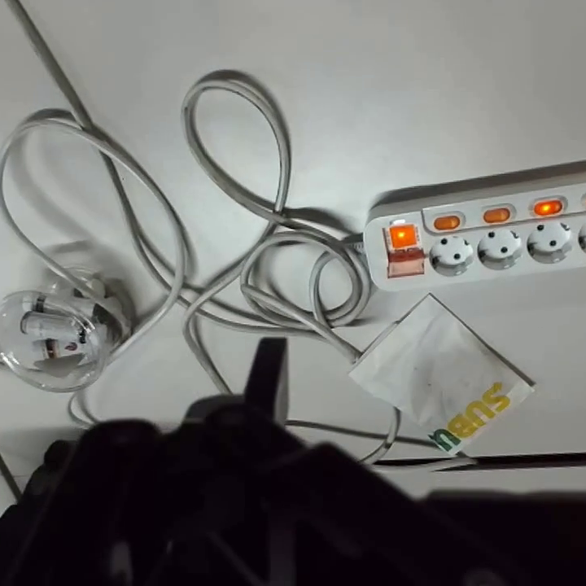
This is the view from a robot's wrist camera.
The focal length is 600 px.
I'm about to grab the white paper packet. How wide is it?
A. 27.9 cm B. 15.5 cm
B
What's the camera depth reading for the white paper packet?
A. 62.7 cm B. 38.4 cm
A
